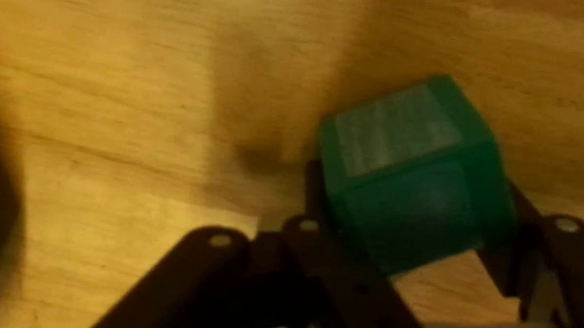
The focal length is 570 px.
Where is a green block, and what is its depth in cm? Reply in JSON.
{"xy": [416, 183], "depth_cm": 12.6}
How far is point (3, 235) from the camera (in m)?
0.181
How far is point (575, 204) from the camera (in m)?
0.164
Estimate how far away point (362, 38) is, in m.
0.148
